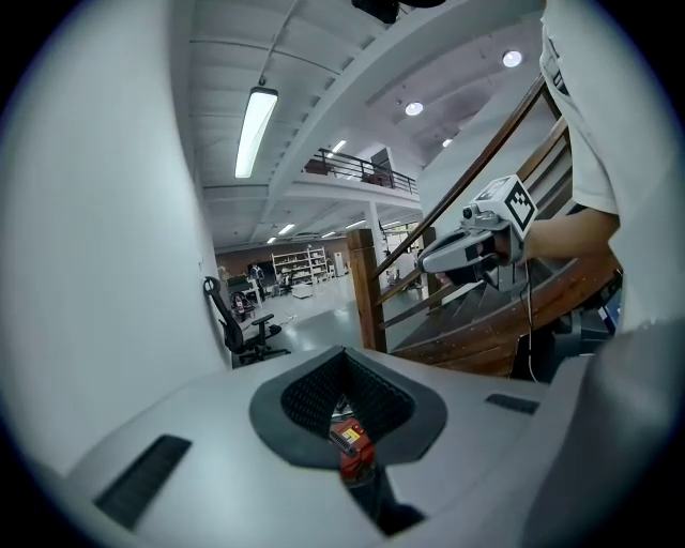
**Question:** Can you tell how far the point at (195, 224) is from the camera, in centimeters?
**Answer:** around 133.4 centimeters

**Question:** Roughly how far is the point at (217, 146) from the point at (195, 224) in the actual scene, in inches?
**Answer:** around 35.9 inches

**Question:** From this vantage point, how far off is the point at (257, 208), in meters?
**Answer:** around 3.487 meters

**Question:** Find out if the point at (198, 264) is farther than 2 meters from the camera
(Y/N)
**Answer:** N

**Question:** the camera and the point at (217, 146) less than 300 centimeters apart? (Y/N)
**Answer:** Y

